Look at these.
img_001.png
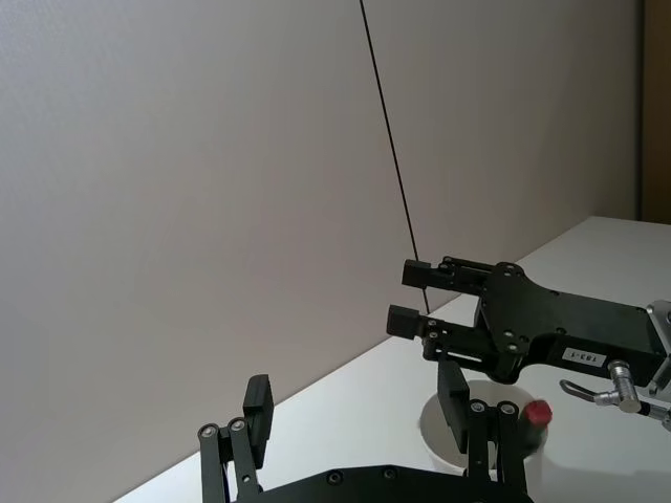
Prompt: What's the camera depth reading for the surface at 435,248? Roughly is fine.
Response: Around 64 centimeters

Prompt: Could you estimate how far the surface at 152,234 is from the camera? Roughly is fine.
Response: Around 44 centimeters

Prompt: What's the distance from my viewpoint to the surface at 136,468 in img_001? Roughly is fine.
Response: Around 47 centimeters

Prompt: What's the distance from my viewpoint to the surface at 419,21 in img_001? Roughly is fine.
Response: Around 55 centimeters

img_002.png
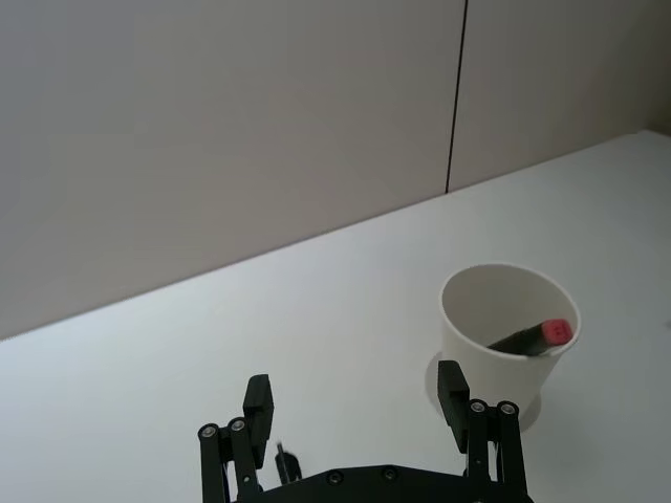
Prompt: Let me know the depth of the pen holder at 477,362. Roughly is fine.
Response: Around 25 centimeters

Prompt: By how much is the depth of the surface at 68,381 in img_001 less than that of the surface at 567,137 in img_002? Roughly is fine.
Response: 24 centimeters

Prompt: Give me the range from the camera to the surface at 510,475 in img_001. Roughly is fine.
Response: Around 14 centimeters

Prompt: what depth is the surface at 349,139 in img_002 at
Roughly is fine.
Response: Around 49 centimeters

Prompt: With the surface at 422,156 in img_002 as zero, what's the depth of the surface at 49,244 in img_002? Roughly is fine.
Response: Around -15 centimeters

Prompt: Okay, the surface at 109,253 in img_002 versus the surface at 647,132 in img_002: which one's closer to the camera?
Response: The surface at 109,253 in img_002

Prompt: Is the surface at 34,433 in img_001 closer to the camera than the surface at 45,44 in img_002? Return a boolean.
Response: False

